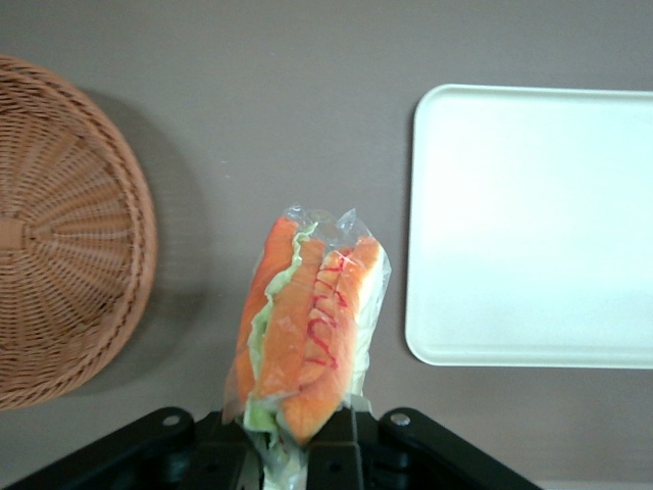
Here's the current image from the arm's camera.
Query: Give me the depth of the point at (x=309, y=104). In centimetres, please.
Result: 37.2
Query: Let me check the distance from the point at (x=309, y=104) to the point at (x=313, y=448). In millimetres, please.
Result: 335
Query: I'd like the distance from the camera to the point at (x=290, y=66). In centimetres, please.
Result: 36.8
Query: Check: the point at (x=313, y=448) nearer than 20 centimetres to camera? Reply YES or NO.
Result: YES.
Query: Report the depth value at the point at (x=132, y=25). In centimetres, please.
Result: 36.1
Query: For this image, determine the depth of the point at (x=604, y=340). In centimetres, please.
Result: 39.3
